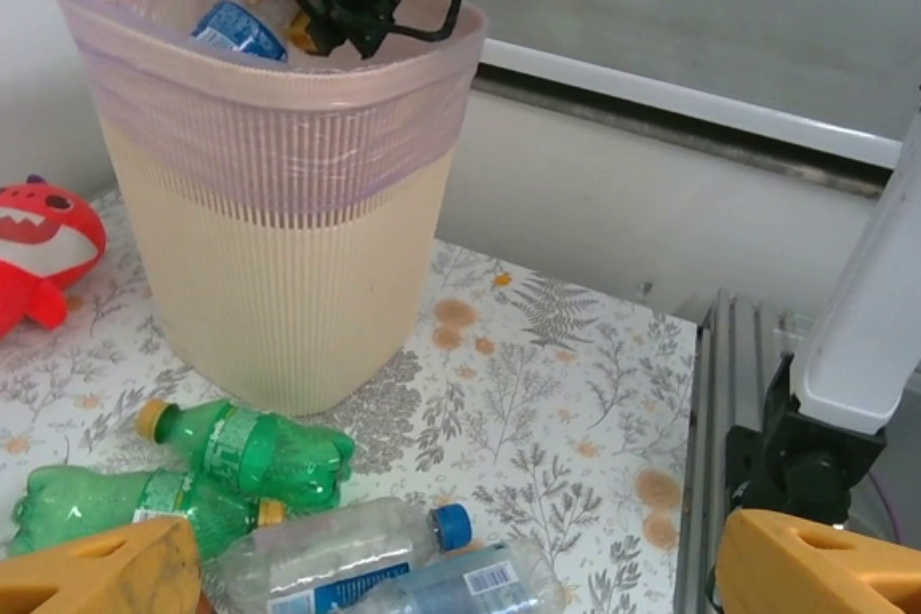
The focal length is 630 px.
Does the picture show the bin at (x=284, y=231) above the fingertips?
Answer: Yes
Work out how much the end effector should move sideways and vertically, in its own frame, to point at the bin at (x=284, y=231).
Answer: Left by 10.8 cm and down by 5.5 cm
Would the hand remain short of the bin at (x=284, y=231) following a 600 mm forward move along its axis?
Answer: No
